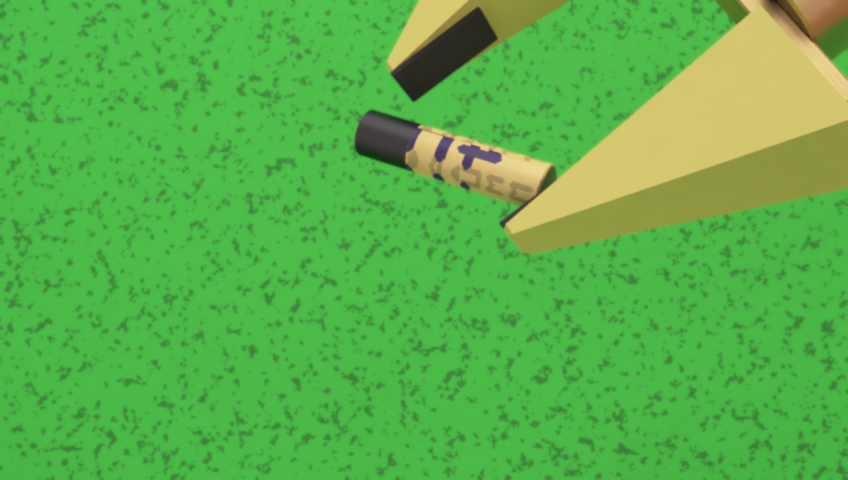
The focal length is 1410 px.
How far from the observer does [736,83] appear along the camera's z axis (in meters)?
0.270

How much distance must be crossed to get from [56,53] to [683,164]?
1.010 feet

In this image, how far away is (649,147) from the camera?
275mm

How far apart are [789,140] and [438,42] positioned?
3.14 inches

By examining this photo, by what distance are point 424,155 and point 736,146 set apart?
2.65 inches

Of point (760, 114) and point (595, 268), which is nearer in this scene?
point (760, 114)

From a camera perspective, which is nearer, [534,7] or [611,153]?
[611,153]

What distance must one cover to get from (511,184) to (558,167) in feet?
0.717

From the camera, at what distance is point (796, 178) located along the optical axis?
28.4cm

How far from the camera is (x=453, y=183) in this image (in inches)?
11.82

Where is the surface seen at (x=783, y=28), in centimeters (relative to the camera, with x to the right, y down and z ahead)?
(7.2, -4.2, 28.0)

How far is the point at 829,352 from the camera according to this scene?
1.640ft

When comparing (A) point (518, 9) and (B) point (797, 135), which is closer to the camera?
(B) point (797, 135)

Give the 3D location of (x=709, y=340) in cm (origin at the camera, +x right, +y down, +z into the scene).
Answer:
(10.1, 3.6, 50.0)

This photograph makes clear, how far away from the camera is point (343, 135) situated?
0.509 meters

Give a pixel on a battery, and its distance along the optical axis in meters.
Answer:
(452,158), 0.297 meters

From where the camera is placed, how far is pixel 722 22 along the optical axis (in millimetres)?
515

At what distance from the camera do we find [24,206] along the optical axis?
50.6 centimetres
